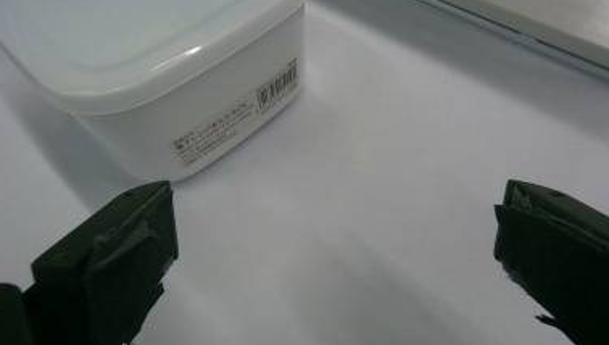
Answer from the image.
### For this image, determine the depth of the point at (86, 244).
Options: 24 mm | 63 mm | 15 mm | 39 mm
63 mm

### For this image, determine the depth of the point at (111, 126).
Options: 124 mm | 78 mm
124 mm

### For this image, determine the depth of the point at (559, 10).
Options: 203 mm | 83 mm | 130 mm | 318 mm
203 mm

### For this image, determine the depth of the point at (200, 316).
Options: 621 mm | 136 mm | 290 mm
136 mm

### For this image, determine the depth of the point at (482, 284).
Options: 138 mm | 409 mm | 237 mm
138 mm

### For this image, determine the depth of the point at (360, 20).
Options: 128 mm | 229 mm
229 mm

### distance from camera to the point at (78, 95)?
Options: 109 mm | 68 mm
109 mm

### Quick check: how far is the point at (482, 284) from the point at (86, 244)?
Options: 46 mm | 79 mm | 26 mm | 137 mm
137 mm

